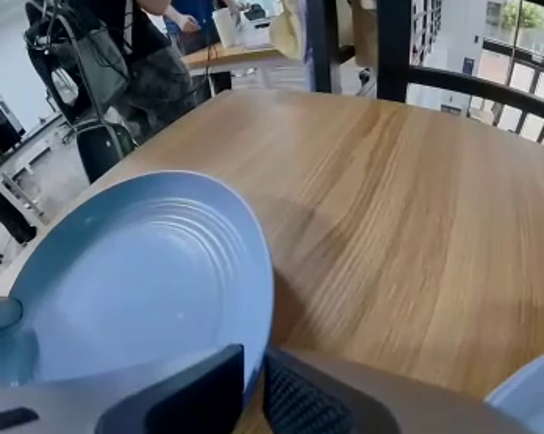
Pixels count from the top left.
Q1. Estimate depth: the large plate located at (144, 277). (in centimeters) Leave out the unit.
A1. 16

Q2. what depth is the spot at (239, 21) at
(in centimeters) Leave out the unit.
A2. 101

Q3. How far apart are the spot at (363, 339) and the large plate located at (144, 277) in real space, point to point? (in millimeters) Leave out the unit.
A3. 160

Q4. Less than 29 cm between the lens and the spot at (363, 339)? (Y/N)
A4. Y.

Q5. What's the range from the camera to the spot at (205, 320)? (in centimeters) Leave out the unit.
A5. 14

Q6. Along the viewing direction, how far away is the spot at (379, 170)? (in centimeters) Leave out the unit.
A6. 23

